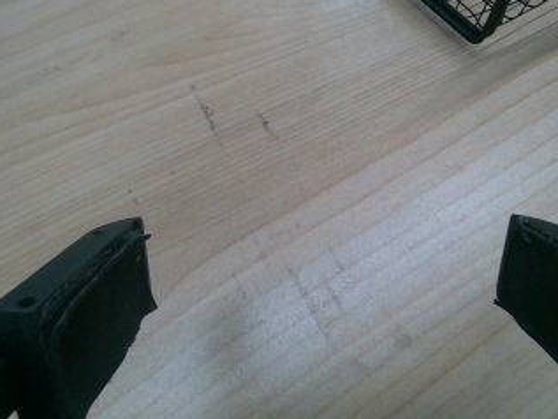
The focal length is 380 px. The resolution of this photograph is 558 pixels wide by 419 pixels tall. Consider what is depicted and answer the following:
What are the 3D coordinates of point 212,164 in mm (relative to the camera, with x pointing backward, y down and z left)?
(-164, -19, 28)

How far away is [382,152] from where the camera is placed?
0.157 metres

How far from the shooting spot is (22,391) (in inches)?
2.30

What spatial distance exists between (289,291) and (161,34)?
15.1 centimetres

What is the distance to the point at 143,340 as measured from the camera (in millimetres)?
136

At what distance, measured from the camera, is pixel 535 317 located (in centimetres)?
8.0

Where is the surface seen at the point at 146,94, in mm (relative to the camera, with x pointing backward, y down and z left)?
(-184, -55, 63)

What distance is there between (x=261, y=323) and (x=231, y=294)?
0.60 inches

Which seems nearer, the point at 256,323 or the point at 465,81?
the point at 256,323

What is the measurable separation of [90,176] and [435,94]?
0.510 feet

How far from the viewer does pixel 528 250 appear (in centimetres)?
7.9

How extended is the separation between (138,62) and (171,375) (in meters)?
0.149

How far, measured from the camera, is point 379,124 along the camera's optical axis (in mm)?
163

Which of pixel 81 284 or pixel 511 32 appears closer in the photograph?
pixel 81 284

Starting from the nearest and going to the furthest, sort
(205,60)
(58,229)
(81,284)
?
(81,284) → (58,229) → (205,60)

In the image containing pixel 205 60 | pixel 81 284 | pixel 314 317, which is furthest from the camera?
pixel 205 60

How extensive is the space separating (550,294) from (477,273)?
0.060m

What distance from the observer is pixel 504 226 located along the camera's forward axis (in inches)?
5.46

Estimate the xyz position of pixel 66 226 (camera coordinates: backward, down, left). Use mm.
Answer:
(-159, 7, 89)

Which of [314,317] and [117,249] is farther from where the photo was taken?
[314,317]

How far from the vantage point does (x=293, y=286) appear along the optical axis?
13.9 centimetres

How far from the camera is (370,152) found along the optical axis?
0.157 meters

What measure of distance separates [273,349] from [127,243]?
7.3 centimetres
